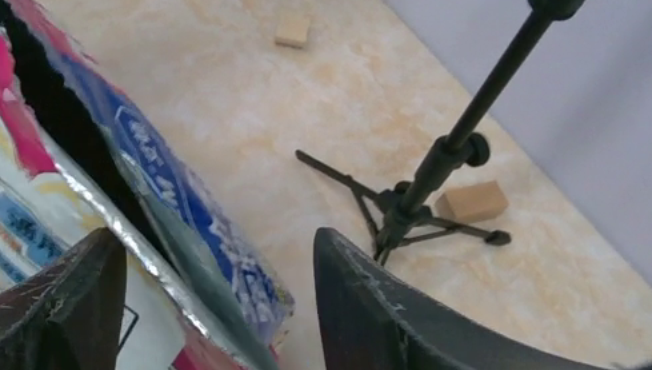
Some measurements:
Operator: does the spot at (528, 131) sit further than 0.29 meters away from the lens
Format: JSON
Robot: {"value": true}
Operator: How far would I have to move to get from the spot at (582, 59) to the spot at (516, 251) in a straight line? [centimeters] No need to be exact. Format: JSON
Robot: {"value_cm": 16}
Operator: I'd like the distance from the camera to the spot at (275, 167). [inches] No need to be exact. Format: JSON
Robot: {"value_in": 20}
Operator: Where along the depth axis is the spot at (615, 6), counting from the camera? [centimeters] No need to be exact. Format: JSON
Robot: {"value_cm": 45}
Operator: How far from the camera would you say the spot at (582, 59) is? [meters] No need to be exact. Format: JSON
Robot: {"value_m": 0.49}
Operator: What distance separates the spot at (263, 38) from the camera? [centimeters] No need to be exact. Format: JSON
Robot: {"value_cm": 58}
